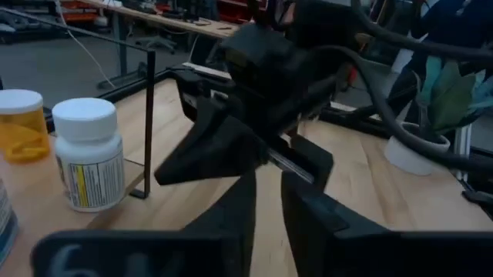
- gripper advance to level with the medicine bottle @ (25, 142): 13.6 centimetres
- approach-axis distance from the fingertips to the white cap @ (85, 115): 8.7 centimetres
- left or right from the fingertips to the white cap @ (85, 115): Left
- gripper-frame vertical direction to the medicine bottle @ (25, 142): Down
